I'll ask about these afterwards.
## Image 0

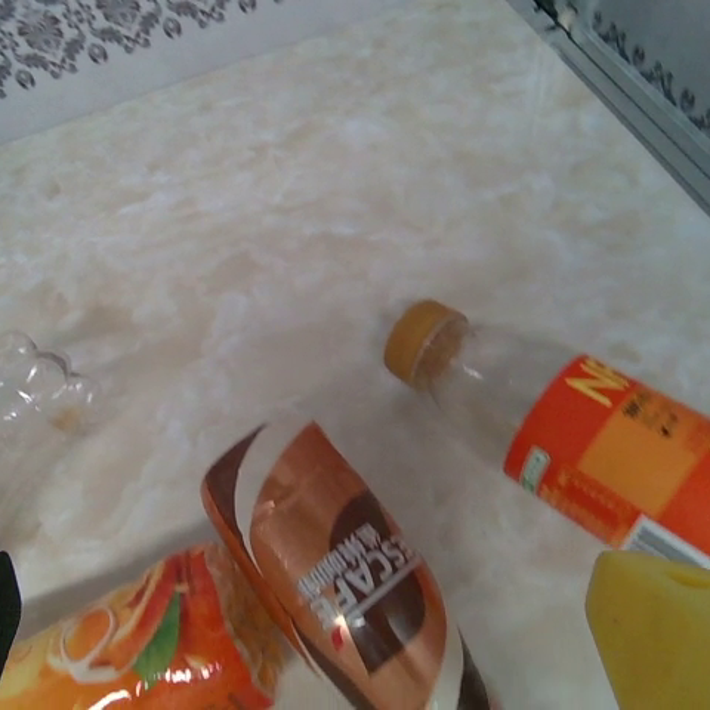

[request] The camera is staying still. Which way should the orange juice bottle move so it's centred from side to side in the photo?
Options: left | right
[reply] left
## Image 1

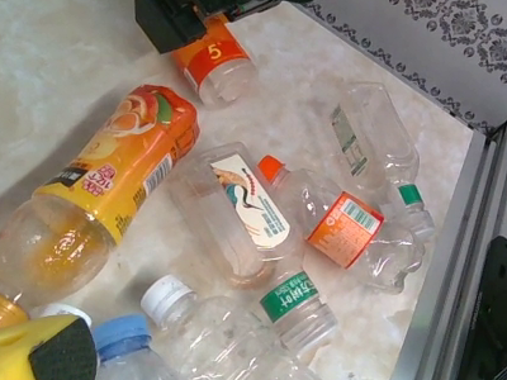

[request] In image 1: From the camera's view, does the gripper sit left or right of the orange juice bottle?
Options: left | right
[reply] right
